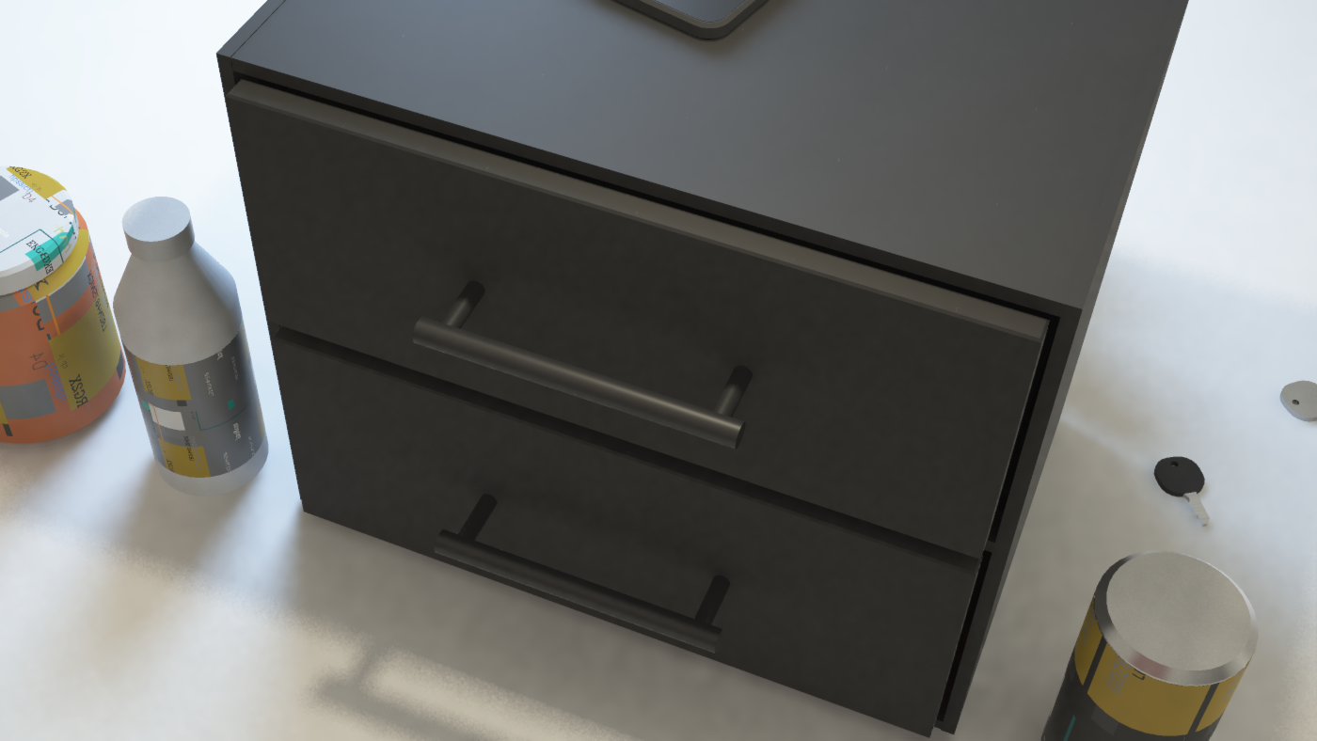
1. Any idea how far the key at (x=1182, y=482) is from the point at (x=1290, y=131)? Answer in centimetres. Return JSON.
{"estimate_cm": 32.2}
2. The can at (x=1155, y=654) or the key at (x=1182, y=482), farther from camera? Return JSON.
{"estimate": "key"}
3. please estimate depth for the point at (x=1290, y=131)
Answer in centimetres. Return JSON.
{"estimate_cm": 111.1}
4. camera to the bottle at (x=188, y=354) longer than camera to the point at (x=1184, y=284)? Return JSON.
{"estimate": false}
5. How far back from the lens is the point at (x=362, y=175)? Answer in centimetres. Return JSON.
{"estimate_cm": 67.6}
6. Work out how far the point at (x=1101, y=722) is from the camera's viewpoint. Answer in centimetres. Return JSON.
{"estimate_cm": 72.7}
